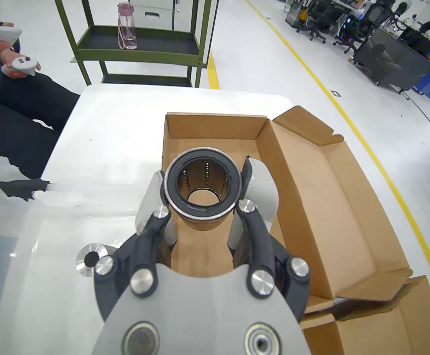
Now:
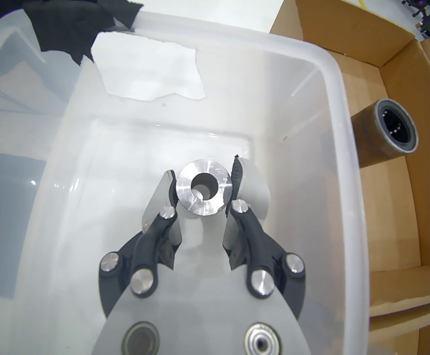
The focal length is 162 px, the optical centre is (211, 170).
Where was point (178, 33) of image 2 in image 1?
[67, 189]
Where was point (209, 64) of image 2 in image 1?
[90, 195]
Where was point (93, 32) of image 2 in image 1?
[30, 191]
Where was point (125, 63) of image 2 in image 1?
[49, 198]
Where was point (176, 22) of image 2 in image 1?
[65, 186]
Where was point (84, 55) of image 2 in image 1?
[28, 198]
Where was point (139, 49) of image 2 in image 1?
[53, 194]
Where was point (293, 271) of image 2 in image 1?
on the gripper
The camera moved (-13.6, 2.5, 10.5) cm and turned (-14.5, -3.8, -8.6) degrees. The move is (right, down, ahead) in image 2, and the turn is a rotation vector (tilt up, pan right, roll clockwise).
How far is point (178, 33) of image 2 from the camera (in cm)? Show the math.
Same point in image 1: (67, 189)
Lens distortion: too large to triangulate
Depth ≈ 8.3 cm
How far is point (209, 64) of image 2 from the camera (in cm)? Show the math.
Same point in image 1: (90, 195)
Lens distortion: small
Without the rotation = (90, 195) rotated by (14.5, 3.8, 8.6) degrees = (106, 137)
Disparity in x = 106 - 209 = -103 px
Pixels from centre = 106 - 211 = -105 px
Depth = (focal length · move right - pixels from centre · move ahead) / disparity = (162 · (-13.6) - (-105) · 10.5) / (-103) = (-2203.2 - (-1102.5)) / (-103) = -1100.7 / (-103) = 10.7 cm
